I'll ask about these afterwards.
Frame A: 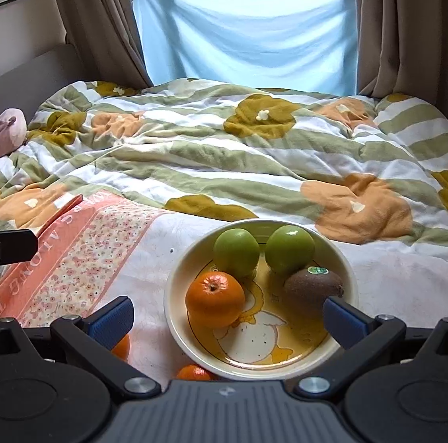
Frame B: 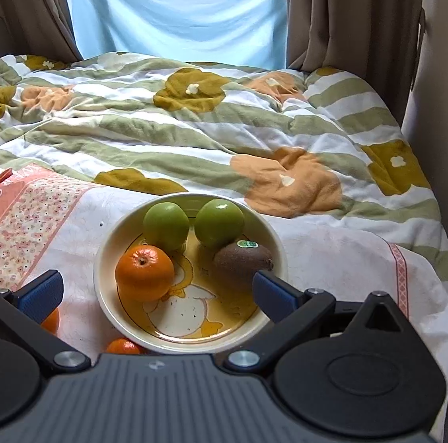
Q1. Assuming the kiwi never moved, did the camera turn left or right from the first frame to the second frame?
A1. right

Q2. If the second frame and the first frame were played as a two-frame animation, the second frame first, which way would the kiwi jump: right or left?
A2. right

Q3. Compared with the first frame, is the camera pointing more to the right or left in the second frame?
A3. right

